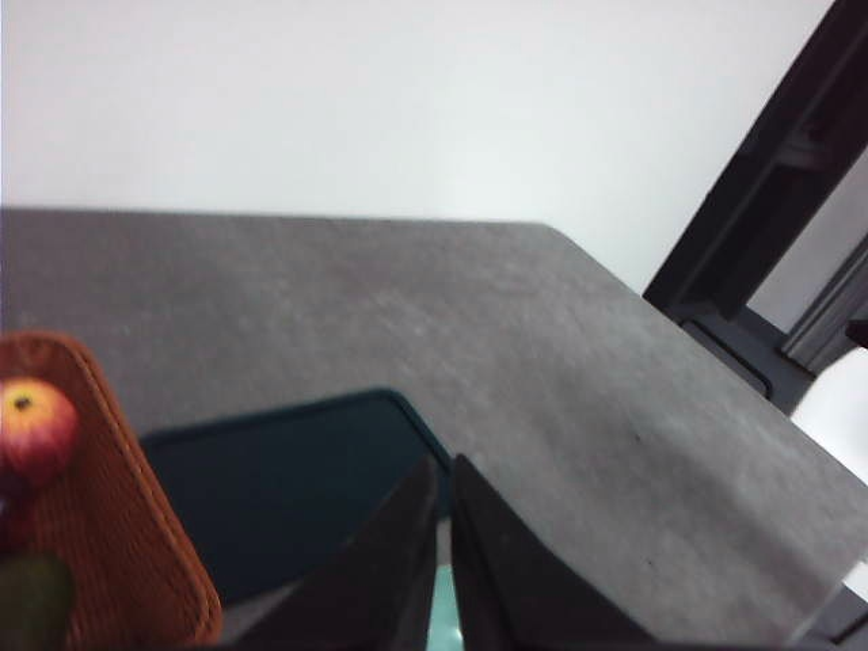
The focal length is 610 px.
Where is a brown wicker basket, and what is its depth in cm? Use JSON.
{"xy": [145, 593], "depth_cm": 38.4}
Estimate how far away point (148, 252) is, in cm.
70.7
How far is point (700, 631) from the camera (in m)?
0.570
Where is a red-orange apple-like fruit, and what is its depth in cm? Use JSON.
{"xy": [37, 417], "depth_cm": 40.0}
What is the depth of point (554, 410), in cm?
76.2
